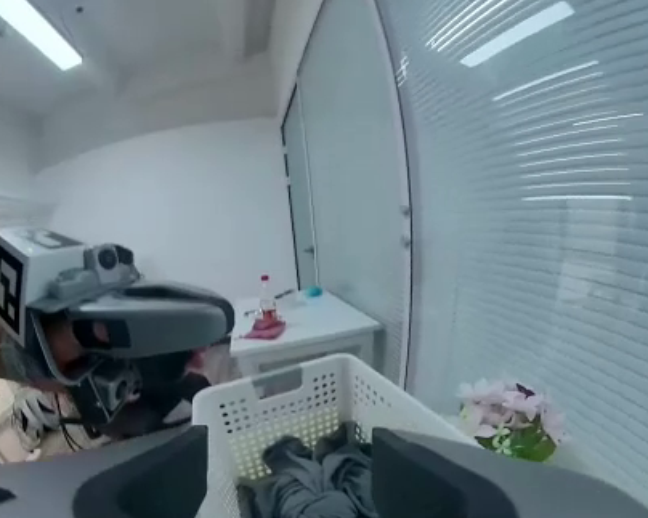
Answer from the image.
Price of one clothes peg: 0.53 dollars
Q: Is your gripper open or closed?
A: My gripper is open, with its two fingers spread apart.
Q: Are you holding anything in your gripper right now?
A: No, nothing appears to be held between my gripper's fingers.
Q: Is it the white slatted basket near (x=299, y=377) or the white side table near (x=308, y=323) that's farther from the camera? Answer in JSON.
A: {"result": "white side table"}
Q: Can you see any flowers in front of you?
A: Yes, there are pale pink flowers with green leaves on the right.
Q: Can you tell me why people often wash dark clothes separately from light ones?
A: Dye from dark clothes can run in the wash and stain lighter ones.
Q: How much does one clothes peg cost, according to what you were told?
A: One clothes peg costs 0.53 dollars.
